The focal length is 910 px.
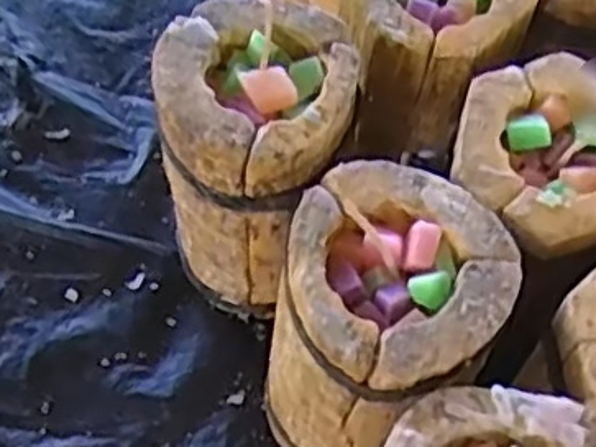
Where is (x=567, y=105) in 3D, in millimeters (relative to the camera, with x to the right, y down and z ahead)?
(118, -51, 403)

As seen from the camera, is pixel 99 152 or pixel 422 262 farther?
pixel 99 152

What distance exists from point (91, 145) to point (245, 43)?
0.589 feet

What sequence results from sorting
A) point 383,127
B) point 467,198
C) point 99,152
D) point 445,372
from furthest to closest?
point 99,152 > point 383,127 > point 467,198 > point 445,372

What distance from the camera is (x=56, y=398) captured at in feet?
1.55

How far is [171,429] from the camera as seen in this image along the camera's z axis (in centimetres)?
47.1

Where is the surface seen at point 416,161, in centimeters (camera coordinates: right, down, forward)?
(5.2, -2.7, 40.2)

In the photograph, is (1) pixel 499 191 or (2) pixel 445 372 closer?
(2) pixel 445 372

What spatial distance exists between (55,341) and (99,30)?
223 millimetres

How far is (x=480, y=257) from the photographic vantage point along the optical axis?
35.3 cm

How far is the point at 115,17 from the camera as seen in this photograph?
60.8 centimetres

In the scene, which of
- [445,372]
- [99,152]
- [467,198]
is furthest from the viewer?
[99,152]

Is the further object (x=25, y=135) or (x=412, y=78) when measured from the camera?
(x=25, y=135)

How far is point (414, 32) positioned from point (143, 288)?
0.20 m

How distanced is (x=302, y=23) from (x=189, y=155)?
82 mm

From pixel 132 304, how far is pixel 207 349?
1.95 inches

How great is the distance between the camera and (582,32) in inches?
17.78

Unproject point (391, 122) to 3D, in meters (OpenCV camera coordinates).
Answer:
(0.047, -0.051, 0.462)

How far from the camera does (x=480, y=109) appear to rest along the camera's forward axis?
1.292 ft

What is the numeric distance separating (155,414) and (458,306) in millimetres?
202

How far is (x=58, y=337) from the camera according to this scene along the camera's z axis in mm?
487

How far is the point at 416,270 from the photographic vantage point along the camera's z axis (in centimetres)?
35.6

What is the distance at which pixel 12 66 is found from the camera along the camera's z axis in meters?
0.57
